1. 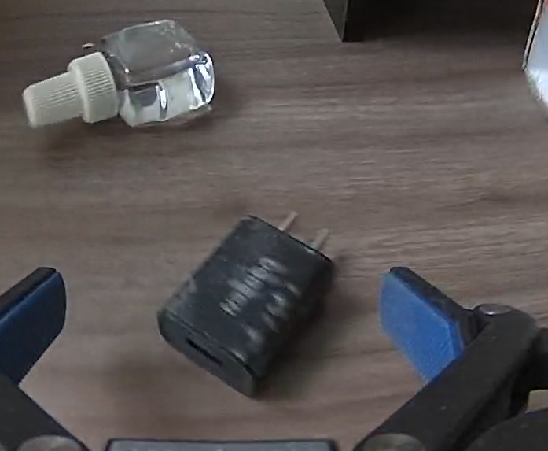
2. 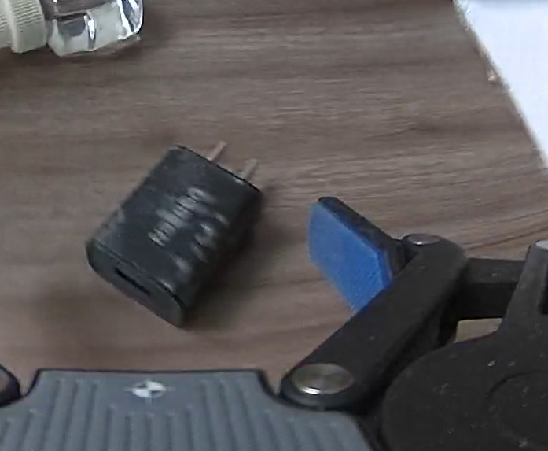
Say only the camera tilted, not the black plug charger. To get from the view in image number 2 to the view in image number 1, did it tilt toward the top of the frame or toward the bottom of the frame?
Toward the top of the frame.
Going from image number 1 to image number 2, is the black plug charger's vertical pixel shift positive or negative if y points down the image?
Negative.
